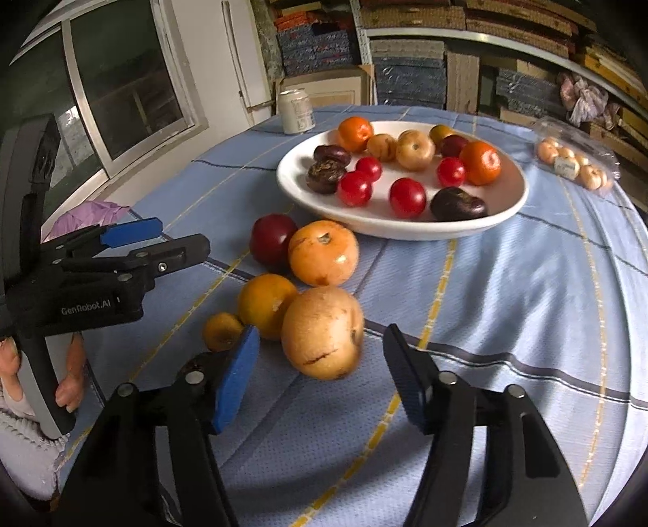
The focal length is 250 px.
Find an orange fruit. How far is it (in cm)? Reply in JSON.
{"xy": [324, 252], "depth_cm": 14.5}
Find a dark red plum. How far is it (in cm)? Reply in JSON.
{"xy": [272, 239], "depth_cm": 16.4}
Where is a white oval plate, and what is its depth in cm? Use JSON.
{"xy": [292, 187], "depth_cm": 21.3}
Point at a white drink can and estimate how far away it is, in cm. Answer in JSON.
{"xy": [297, 110], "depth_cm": 39.9}
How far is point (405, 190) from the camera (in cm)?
17.3
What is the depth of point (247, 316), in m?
0.132
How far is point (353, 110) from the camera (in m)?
0.521
